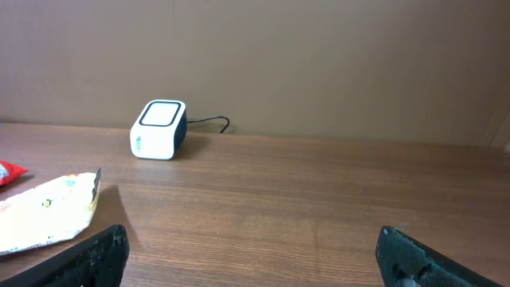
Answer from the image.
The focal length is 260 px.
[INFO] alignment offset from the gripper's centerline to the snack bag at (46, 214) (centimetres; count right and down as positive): (-25.0, 13.7)
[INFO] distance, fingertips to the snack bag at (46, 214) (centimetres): 33.3
